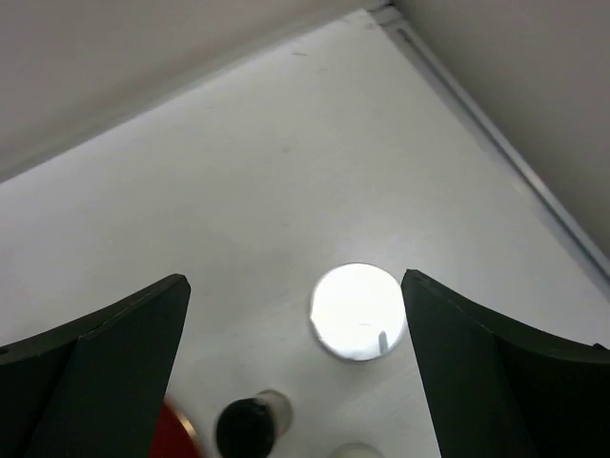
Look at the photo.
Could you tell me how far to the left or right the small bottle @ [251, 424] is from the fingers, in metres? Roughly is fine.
Looks like 0.03 metres to the left.
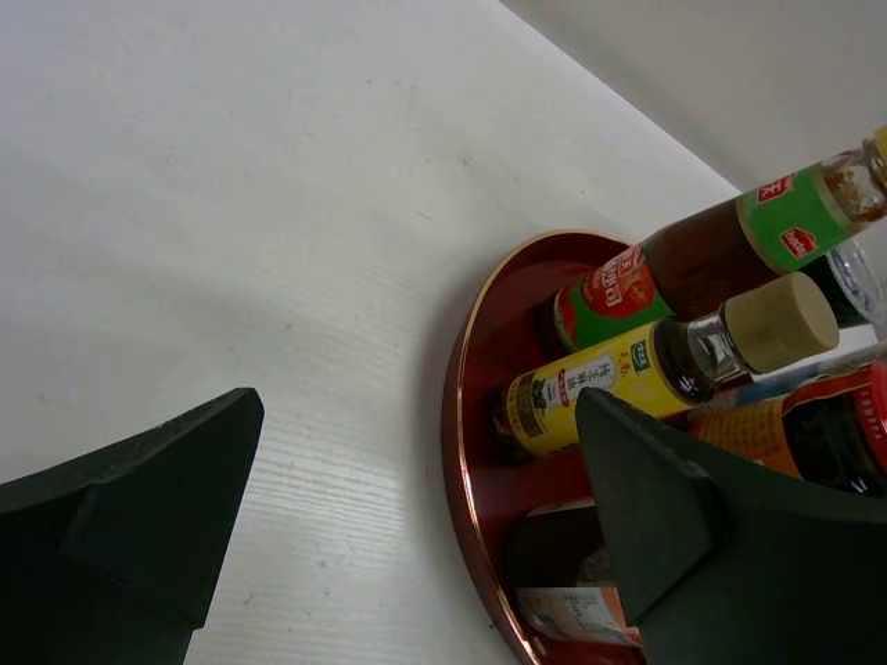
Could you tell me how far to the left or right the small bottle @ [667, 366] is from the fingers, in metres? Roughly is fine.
Looks like 0.09 metres to the right.
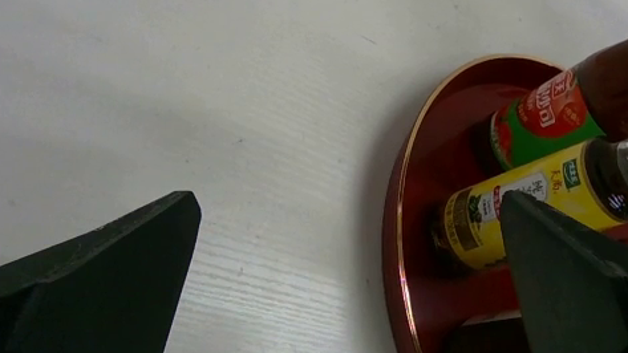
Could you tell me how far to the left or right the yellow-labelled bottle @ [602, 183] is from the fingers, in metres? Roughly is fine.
Looks like 0.10 metres to the right.
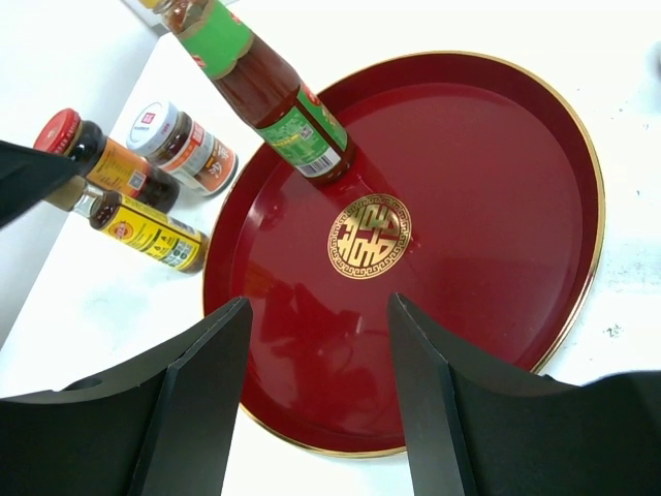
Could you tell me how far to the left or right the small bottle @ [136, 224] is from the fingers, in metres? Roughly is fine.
Looks like 0.16 metres to the left.
